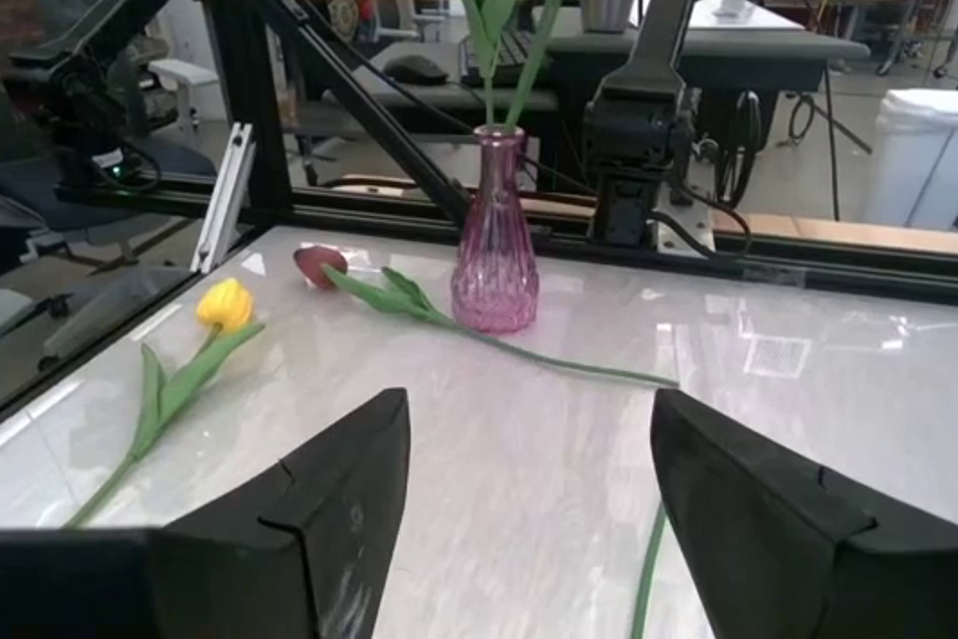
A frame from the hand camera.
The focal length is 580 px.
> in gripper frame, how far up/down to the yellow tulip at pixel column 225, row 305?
0.088 metres down.
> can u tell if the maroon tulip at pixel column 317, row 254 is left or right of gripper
Left.
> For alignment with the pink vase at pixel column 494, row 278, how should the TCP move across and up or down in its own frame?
0.001 metres left, then 0.071 metres down.
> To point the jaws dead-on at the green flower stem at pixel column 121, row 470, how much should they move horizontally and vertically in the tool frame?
0.217 metres left, then 0.142 metres down.
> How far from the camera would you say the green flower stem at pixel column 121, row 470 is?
0.330 metres.
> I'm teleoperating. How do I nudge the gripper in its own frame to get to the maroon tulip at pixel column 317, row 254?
0.155 metres left, then 0.071 metres down, then 0.401 metres forward.
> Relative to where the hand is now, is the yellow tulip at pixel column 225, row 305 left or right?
Left.
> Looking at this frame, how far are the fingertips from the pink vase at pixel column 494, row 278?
0.336 metres.
